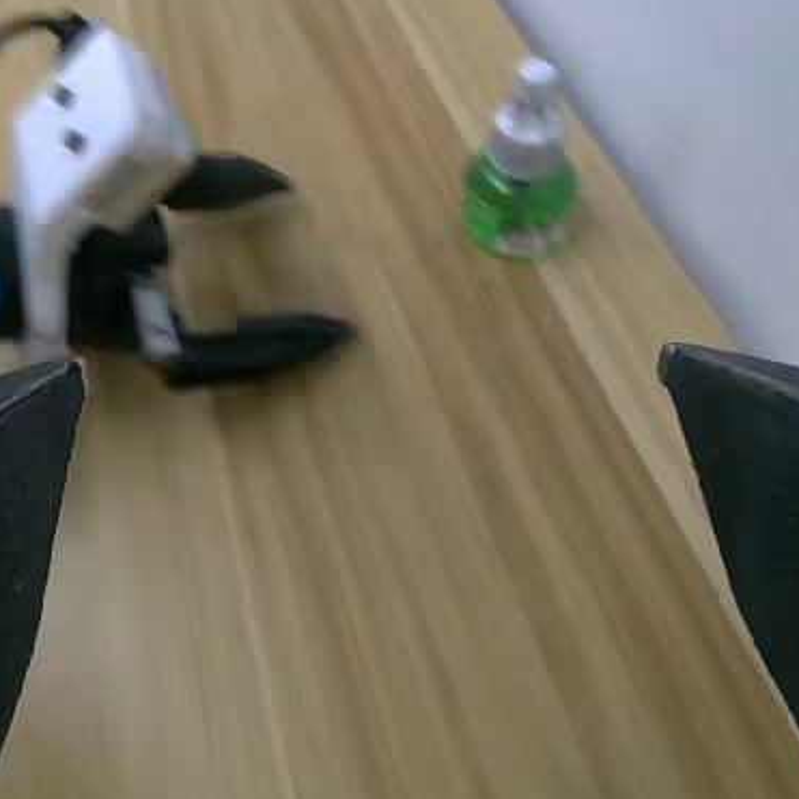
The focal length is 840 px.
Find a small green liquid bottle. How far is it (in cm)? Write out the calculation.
Location: (517, 186)
Opposite edges: (481, 154), (569, 161)
Size in pixels = √((569 − 481)² + (161 − 154)²) = 88 px
True size ≈ 3.3 cm
Distance from the camera = focal length × true size ÷ size in pixels = 840 × 3.3 ÷ 88 = 31.5 cm
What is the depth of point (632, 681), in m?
0.239
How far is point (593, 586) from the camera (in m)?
0.256
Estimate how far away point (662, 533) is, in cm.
26.5
